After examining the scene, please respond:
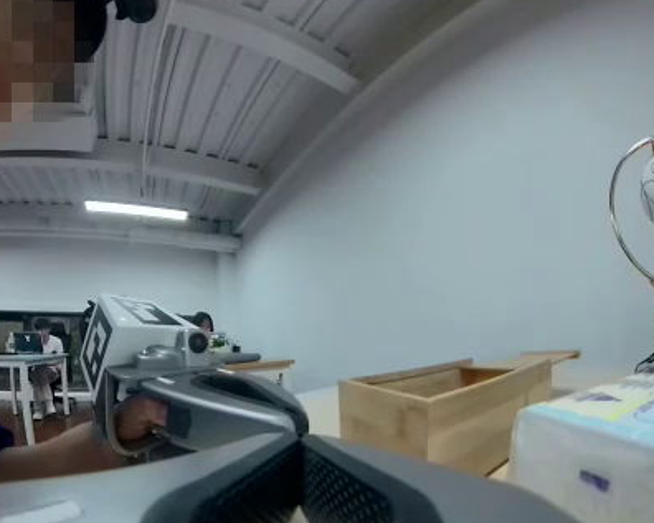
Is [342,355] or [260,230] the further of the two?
[260,230]

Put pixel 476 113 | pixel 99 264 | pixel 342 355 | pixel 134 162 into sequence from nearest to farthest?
pixel 476 113 < pixel 342 355 < pixel 134 162 < pixel 99 264

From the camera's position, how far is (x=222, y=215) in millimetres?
4116

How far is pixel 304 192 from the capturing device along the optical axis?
249.4cm

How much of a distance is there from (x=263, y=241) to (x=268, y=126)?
1.345 m

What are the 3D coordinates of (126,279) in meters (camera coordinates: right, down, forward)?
(-3.172, 0.159, 3.271)

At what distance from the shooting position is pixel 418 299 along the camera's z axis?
4.608 ft

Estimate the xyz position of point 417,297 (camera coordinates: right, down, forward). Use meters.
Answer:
(0.524, 0.198, 1.416)

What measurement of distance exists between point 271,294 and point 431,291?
6.289 ft

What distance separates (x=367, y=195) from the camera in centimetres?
182.8

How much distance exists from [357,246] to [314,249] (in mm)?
532

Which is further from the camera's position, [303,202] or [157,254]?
[157,254]

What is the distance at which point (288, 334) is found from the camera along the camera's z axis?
2.426 metres

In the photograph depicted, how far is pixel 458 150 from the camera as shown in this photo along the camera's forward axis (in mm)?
1313

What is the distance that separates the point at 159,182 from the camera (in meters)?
2.999

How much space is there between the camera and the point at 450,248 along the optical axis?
1.304 m

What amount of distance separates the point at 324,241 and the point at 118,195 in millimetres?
3221

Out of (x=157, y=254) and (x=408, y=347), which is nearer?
(x=408, y=347)

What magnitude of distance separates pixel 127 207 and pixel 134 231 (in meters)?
1.029

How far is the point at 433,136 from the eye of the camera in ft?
4.730

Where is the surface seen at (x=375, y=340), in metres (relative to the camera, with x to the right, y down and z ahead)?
(0.331, 0.516, 1.591)

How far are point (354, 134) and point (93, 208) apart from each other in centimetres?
280.7

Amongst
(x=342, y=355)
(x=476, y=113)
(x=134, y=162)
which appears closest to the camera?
(x=476, y=113)
